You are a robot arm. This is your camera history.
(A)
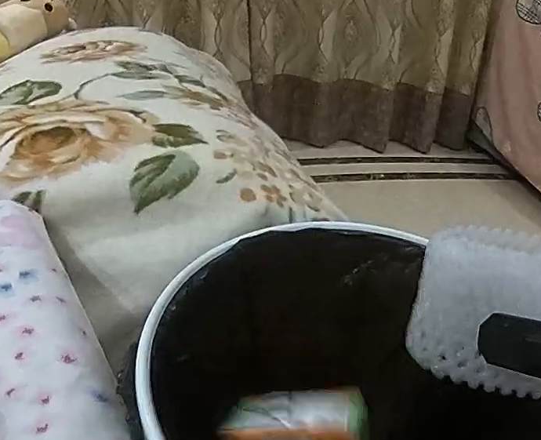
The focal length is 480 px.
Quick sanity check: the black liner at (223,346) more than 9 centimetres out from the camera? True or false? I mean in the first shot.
True
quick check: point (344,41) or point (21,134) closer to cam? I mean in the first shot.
Point (21,134)
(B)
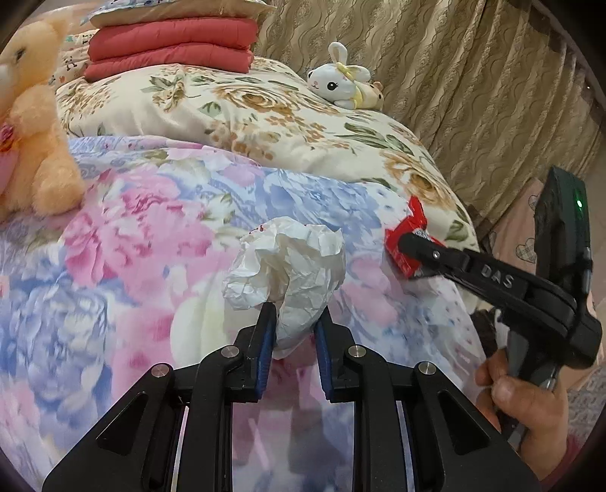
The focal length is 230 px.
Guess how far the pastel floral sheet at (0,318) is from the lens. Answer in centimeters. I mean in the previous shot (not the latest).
~23.3 centimetres
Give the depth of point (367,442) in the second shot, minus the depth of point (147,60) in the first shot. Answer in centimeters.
-59.8 centimetres
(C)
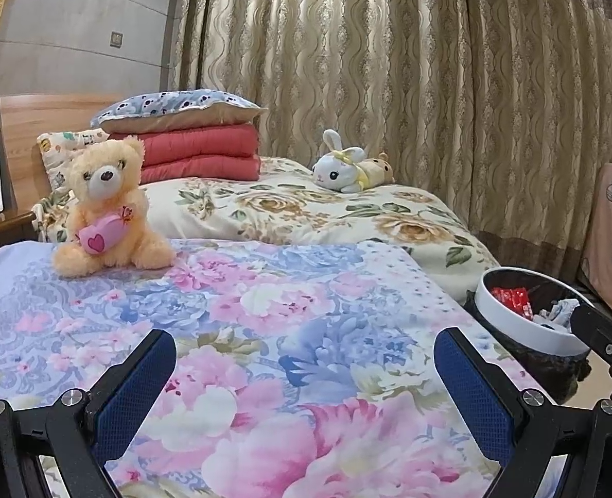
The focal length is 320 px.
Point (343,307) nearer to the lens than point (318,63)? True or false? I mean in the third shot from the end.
True
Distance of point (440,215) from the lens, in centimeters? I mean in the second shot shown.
~34.9 centimetres
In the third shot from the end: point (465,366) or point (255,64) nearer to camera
Point (465,366)
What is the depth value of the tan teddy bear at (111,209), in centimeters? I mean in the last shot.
~40.3 centimetres
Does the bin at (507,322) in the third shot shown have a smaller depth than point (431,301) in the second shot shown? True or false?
False
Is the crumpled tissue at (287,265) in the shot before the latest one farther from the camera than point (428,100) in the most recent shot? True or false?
False
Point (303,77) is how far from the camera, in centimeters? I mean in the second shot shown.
~111.1 centimetres
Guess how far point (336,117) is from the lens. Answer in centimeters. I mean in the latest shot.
~159.6 centimetres
